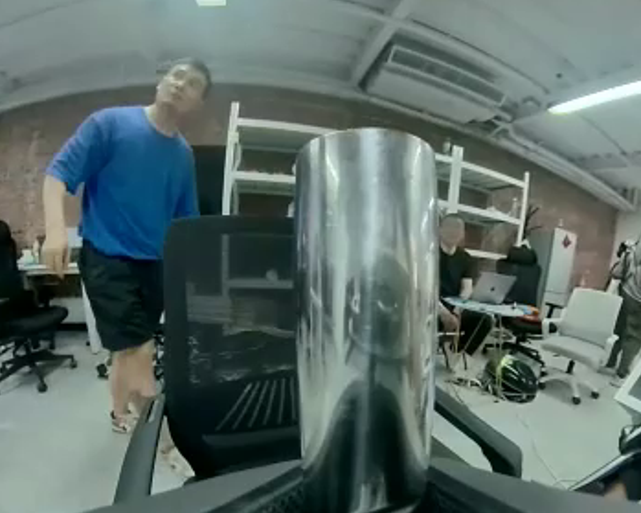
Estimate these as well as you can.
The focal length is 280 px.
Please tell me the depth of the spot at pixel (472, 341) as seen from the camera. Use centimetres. 192.4
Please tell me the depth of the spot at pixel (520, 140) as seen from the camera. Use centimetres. 332.8
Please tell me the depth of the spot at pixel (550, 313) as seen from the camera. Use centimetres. 233.3
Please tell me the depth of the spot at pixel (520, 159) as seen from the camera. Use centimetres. 367.0
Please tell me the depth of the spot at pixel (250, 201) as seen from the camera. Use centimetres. 300.1
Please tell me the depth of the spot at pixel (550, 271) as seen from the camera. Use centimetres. 315.4
